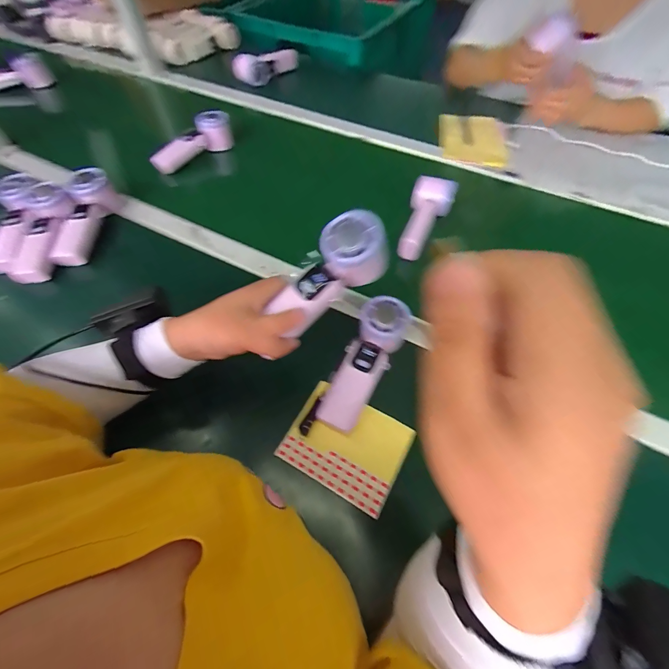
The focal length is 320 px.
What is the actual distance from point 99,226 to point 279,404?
0.398 meters

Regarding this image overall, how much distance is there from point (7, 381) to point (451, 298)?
0.366 meters

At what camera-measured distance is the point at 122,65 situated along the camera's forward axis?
922 mm

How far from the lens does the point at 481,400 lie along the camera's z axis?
10.2 cm

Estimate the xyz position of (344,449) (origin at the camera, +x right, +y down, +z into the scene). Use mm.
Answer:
(11, 126, 352)

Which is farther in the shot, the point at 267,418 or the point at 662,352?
the point at 662,352

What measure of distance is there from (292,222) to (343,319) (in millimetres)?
511

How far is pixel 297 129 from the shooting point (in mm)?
676

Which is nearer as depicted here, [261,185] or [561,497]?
[561,497]

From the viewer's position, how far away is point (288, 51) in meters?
0.844

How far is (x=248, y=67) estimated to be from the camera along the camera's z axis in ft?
2.555

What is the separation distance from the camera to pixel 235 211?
0.779 meters

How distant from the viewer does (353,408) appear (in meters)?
0.347

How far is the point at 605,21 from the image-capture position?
0.641 m

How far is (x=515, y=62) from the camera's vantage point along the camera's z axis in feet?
1.949

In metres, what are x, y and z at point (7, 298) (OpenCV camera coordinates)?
(-0.498, -0.055, 0.486)

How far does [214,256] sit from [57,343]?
9.69 inches

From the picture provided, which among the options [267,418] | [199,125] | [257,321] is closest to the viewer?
[257,321]

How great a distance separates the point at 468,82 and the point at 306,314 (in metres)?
0.912

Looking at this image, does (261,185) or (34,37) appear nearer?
(261,185)

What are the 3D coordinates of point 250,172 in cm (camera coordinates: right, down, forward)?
(-18.7, -35.7, 70.8)

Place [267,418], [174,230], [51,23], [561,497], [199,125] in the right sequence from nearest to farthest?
1. [561,497]
2. [267,418]
3. [174,230]
4. [199,125]
5. [51,23]

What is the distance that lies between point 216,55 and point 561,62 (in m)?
0.877
